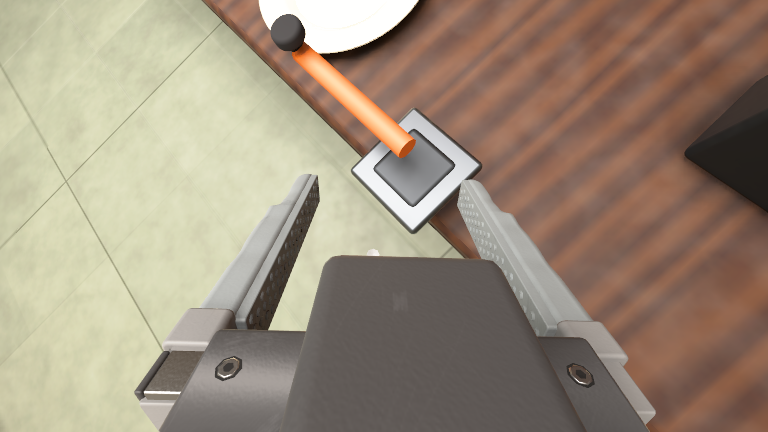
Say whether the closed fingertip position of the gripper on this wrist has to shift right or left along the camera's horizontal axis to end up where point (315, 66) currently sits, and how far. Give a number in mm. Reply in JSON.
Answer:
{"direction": "left", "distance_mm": 66}

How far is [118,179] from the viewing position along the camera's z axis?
148.5cm

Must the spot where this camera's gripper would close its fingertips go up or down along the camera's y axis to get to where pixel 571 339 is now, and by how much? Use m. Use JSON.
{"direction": "down", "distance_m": 0.042}

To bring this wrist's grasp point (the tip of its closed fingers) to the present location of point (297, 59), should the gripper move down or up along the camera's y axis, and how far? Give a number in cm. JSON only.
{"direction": "up", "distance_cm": 13.4}

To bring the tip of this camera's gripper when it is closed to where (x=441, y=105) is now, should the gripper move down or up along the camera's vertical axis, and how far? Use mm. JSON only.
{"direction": "up", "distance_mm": 124}

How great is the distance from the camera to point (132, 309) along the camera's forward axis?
1329 millimetres

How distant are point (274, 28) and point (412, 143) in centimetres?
16.0

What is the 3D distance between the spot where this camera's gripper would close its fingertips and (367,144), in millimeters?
223

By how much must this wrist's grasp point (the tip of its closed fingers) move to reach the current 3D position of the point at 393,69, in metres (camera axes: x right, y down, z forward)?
(0.009, -0.180, 0.219)

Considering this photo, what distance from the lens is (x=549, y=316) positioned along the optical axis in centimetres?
8.2

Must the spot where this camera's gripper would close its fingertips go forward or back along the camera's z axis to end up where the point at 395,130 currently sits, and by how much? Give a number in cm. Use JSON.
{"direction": "forward", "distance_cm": 7.0}

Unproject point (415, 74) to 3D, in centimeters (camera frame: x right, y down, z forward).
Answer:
(4.1, -18.5, 37.9)

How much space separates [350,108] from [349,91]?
14mm

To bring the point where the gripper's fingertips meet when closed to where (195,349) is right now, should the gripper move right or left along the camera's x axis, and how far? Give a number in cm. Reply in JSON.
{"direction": "left", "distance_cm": 4.6}

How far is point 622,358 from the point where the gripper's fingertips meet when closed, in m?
0.122

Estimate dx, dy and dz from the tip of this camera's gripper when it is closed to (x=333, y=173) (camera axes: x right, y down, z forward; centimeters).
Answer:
(-21.9, -16.7, 107.5)

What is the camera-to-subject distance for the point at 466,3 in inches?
15.03

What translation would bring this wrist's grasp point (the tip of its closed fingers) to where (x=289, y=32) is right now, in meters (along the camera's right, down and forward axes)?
(-0.085, -0.144, 0.083)

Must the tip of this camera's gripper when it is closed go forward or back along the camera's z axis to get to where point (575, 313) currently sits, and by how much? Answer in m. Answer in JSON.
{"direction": "back", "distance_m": 0.086}
